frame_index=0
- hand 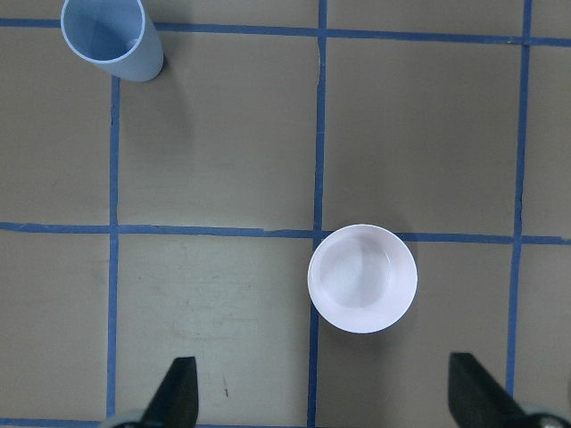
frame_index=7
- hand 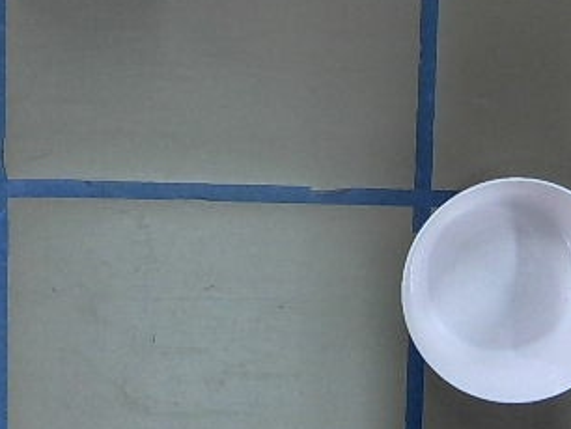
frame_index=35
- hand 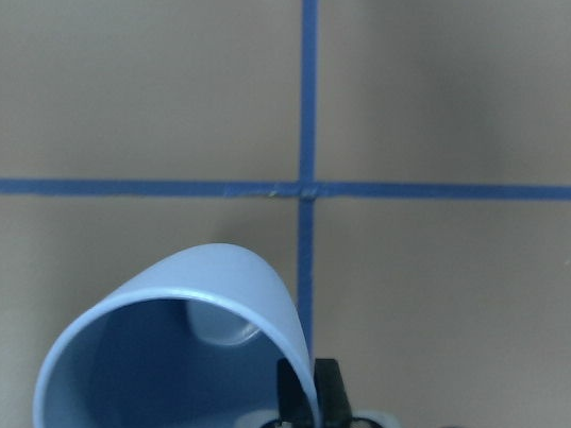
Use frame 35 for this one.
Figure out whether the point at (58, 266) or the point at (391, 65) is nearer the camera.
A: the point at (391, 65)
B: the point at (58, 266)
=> B
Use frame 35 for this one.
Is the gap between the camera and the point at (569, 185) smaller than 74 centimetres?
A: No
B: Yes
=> B
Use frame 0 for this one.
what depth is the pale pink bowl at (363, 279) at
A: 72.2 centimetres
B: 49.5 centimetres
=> B
